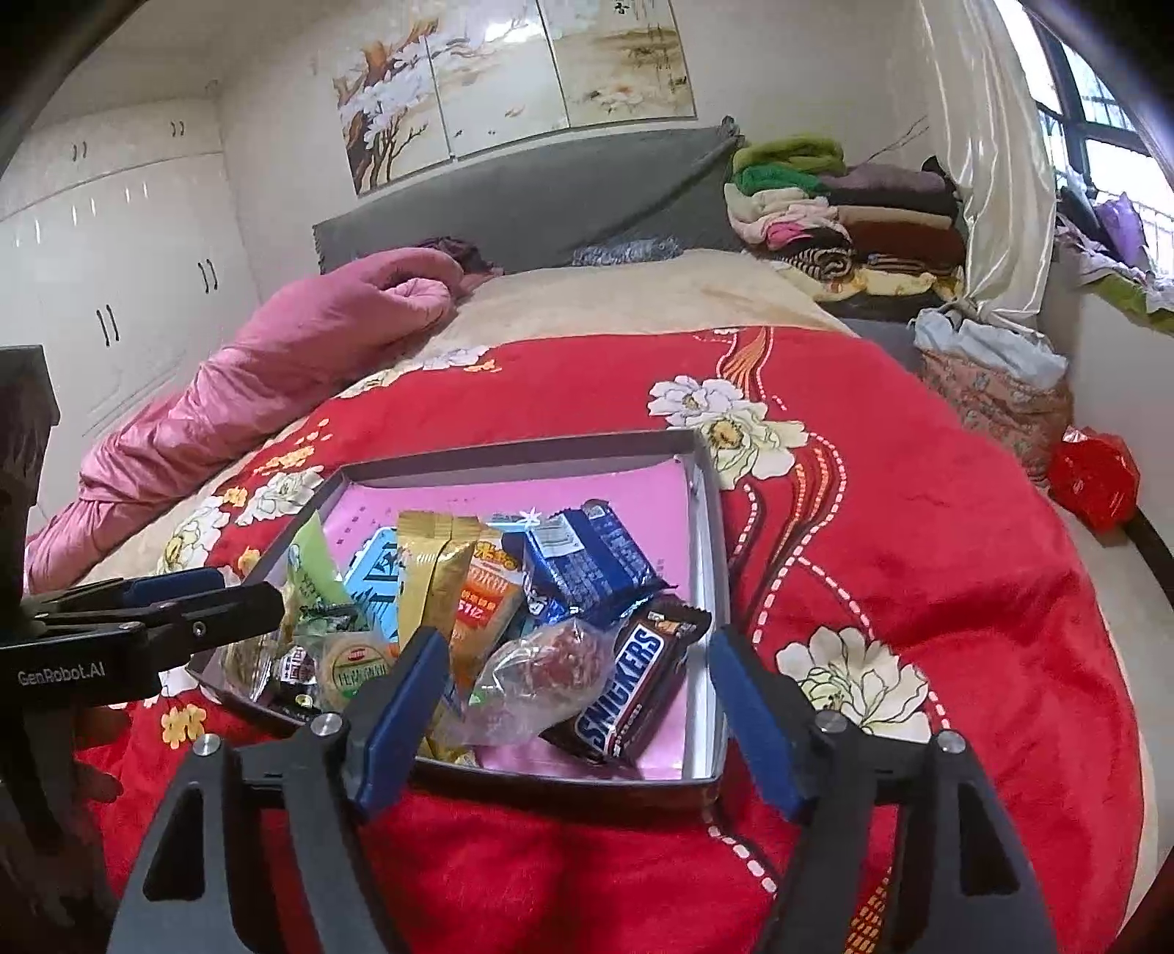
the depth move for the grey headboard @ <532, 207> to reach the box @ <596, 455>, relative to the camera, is closer
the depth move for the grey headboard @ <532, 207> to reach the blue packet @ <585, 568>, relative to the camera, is closer
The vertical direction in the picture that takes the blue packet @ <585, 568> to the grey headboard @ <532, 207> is up.
